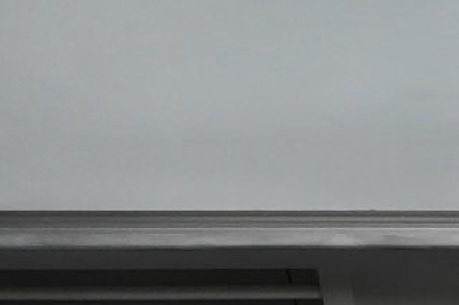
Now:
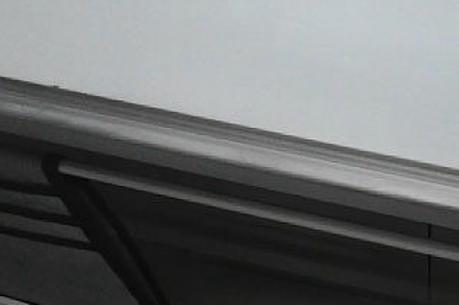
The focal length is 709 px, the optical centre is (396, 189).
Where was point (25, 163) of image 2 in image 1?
out of view
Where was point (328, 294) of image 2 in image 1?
out of view
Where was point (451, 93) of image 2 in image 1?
[231, 143]
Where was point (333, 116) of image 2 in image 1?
[127, 185]
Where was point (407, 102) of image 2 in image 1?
[193, 158]
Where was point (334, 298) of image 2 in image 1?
out of view
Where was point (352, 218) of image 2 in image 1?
[181, 280]
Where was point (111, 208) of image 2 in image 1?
out of view
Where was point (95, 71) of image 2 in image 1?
out of view
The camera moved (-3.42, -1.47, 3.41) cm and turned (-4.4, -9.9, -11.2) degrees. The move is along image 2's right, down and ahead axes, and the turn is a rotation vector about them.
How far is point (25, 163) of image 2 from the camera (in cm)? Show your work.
In image 1: out of view, so can't triangulate
Depth ≈ 48.0 cm
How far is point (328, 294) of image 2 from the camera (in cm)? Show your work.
In image 1: out of view, so can't triangulate
Depth ≈ 119.3 cm
